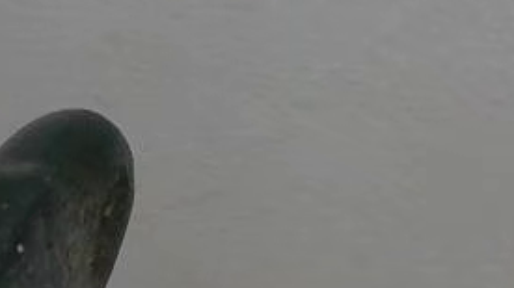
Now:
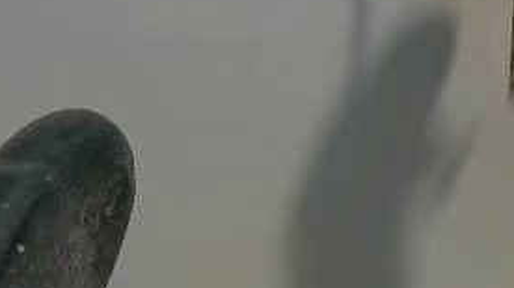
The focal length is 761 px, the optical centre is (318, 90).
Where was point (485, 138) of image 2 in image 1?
out of view
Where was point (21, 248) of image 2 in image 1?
on the gripper
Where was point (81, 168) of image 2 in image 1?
on the gripper
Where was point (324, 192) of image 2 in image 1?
out of view
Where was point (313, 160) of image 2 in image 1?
out of view
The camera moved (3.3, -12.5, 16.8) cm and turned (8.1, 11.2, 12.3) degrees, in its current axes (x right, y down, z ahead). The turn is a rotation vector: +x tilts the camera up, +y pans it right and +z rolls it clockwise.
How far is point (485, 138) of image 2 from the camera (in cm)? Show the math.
In image 1: out of view, so can't triangulate
Depth ≈ 25.2 cm
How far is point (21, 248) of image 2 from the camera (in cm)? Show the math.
In image 1: it moves with the camera, so can't triangulate
Depth ≈ 6.7 cm
